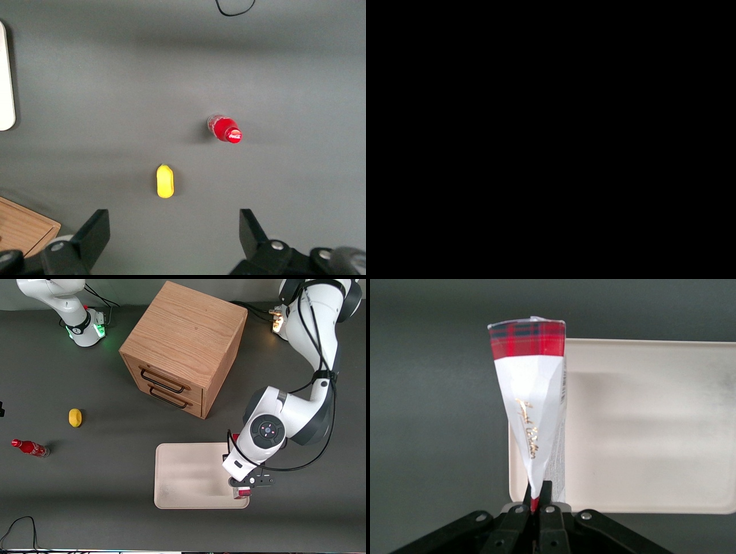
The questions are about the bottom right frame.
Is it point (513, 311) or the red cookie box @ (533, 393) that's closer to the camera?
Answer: red cookie box @ (533, 393)
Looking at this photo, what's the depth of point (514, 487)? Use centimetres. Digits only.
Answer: 35.5
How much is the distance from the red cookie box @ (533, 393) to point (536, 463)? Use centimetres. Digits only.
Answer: 4.0
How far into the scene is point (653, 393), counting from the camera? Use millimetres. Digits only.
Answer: 336
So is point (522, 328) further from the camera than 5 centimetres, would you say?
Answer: Yes
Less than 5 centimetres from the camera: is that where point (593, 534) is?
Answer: No
